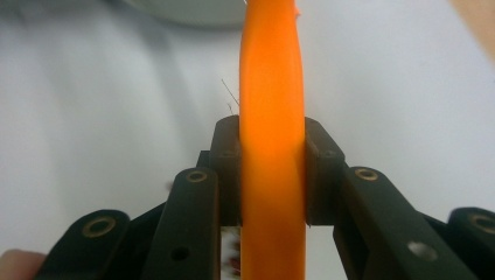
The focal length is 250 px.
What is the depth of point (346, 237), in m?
0.07
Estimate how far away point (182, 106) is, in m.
0.21
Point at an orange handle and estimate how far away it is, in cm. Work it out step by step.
Pixel: (272, 98)
Endpoints: (241, 140), (304, 140)
Apparent span = 304 - 241 = 63 px
Actual span ≈ 1.8 cm
Depth = focal length * actual span / apparent span = 250 * 1.8 / 63 = 7.1 cm
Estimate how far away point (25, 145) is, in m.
0.19
